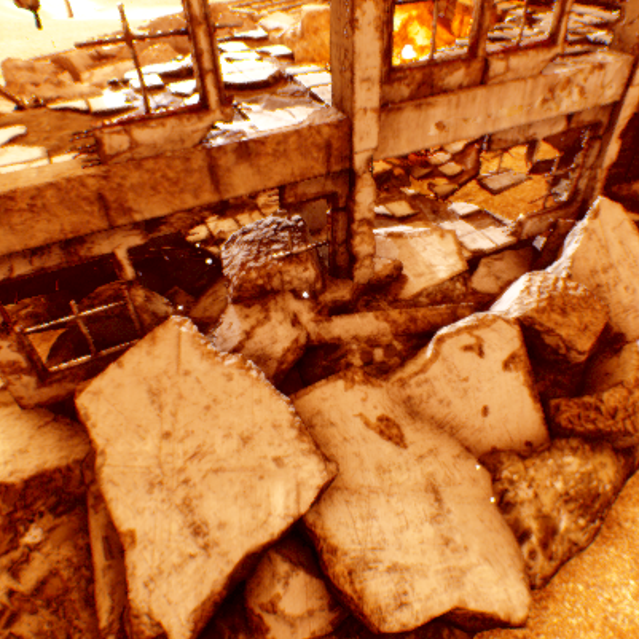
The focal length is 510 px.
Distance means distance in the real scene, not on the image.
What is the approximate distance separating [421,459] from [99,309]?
4.49m

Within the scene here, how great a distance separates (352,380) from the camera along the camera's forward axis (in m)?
6.97

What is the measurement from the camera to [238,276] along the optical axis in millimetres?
7282

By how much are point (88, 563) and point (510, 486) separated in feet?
16.9

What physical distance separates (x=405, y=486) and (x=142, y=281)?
5803 mm

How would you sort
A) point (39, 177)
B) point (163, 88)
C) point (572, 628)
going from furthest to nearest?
point (163, 88) → point (572, 628) → point (39, 177)

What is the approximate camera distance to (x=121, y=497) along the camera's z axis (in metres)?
5.34

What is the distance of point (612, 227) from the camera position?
811cm

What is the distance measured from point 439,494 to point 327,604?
5.87 ft

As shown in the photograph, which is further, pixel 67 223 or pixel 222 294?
pixel 222 294

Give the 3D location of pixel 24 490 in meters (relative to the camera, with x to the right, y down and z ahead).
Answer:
(-3.53, 2.03, 6.40)

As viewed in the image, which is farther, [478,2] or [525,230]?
[525,230]

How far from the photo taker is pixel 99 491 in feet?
20.1

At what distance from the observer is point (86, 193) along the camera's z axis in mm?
5396

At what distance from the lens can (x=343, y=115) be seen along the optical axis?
6199mm

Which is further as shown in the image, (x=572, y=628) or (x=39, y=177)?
(x=572, y=628)

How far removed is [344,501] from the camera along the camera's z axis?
5.85 meters

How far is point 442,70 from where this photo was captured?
21.0 ft

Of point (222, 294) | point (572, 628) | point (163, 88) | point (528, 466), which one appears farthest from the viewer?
point (222, 294)

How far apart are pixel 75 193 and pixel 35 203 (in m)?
0.38

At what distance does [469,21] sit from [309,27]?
568cm

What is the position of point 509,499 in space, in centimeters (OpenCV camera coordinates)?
(241, 226, 646)

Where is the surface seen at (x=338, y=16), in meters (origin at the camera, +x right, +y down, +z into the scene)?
(0.23, -3.42, 5.58)
